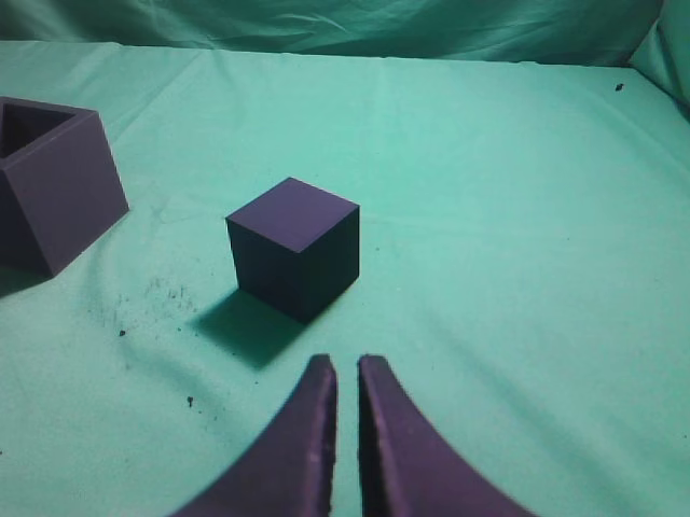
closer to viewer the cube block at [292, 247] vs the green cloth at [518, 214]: The cube block.
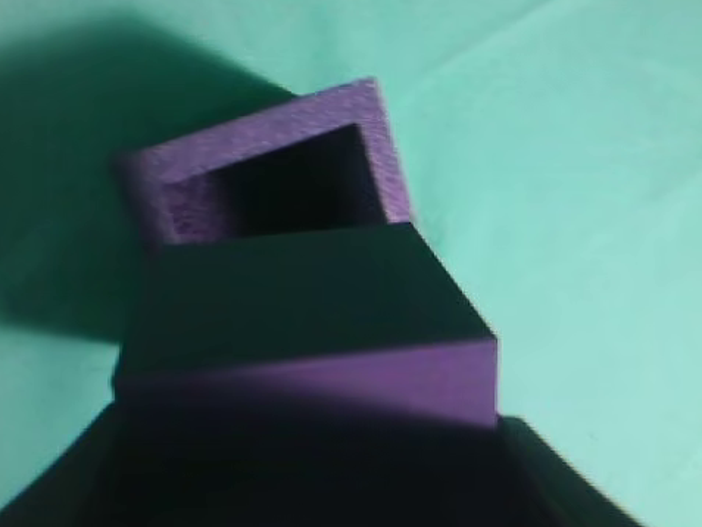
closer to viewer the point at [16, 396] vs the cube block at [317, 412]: The cube block at [317, 412].
